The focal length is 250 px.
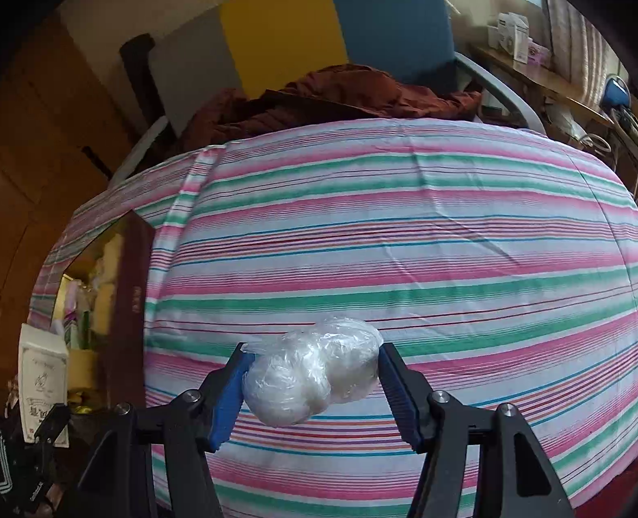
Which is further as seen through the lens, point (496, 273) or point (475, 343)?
point (496, 273)

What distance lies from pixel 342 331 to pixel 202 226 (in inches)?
10.11

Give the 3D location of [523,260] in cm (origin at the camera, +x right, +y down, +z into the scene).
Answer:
(20.7, -0.5, 19.1)

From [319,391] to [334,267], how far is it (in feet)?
0.475

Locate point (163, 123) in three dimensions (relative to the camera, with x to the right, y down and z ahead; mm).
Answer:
(-647, -591, 792)

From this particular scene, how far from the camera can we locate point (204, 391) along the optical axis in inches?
2.95

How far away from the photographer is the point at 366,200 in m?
0.265

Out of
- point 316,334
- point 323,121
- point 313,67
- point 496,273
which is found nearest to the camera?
point 316,334

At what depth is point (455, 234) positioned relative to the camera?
0.222 meters

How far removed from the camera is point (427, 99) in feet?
1.275

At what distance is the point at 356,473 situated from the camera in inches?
5.22

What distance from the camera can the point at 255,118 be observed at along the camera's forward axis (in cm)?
44.1

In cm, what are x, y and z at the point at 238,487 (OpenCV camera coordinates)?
(-6.8, 19.0, 13.5)

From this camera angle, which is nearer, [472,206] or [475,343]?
[475,343]

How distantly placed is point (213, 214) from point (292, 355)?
0.851ft

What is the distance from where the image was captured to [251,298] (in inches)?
9.05

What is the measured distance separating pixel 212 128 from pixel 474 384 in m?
0.646

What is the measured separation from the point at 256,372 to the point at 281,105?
50.1 cm

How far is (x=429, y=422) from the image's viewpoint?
61mm

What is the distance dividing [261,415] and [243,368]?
0.073ft

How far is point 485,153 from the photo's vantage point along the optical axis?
0.886 ft

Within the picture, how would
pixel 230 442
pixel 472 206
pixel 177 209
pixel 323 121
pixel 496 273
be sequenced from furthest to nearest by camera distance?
pixel 323 121, pixel 177 209, pixel 472 206, pixel 496 273, pixel 230 442

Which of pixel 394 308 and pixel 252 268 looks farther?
pixel 252 268
